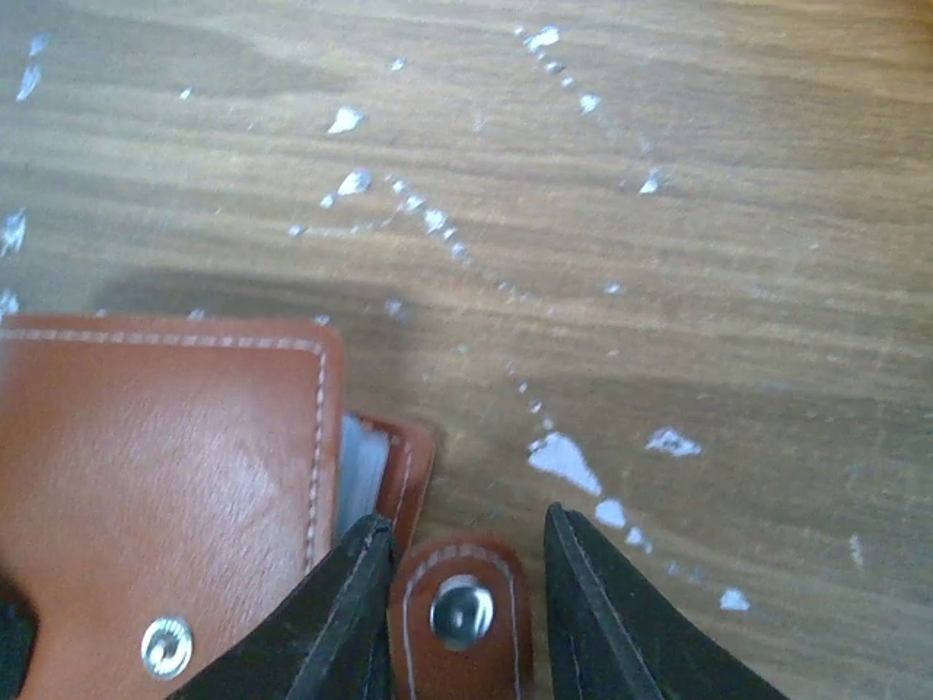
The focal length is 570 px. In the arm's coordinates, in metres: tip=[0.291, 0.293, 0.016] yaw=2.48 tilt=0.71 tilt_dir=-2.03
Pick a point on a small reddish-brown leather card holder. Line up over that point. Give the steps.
Small reddish-brown leather card holder: pixel (169, 445)
Spot straight below the gripper: (471, 548)
Gap right in the picture ≈ -0.048 m
Gap up in the picture ≈ 0.017 m
Picture right, in the arm's axes = (cos(yaw), sin(yaw)) = (cos(2.48), sin(2.48)) = (-0.789, 0.614)
Picture up, in the arm's axes = (-sin(yaw), cos(yaw)) = (-0.614, -0.789)
Move = gap right × picture right + gap up × picture up = -0.048 × (-0.789, 0.614) + 0.017 × (-0.614, -0.789) = (0.027, -0.043) m
New position = tip + move = (0.291, 0.293) + (0.027, -0.043) = (0.318, 0.250) m
Distance to move = √(0.027² + (-0.043)²) = 0.051 m
Lined up before the move (within 0.02 m)? 0.051 ≥ 0.02, so no
